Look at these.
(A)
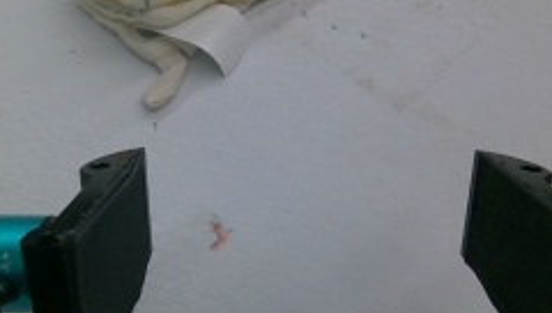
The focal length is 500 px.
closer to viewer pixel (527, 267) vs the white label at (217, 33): pixel (527, 267)
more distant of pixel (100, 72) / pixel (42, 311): pixel (100, 72)
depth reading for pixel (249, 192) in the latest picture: 17.5 centimeters
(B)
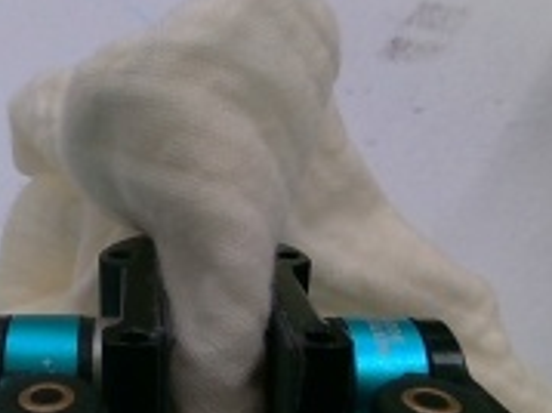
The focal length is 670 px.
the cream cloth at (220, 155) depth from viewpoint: 10.5 centimeters
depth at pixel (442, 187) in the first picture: 18.2 centimeters
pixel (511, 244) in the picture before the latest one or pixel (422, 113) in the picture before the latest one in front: pixel (511, 244) in the picture before the latest one
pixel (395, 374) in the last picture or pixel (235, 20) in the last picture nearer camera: pixel (395, 374) in the last picture
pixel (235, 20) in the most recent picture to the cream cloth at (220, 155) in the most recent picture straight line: 2.7 centimeters
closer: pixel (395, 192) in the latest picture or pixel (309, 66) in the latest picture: pixel (309, 66) in the latest picture
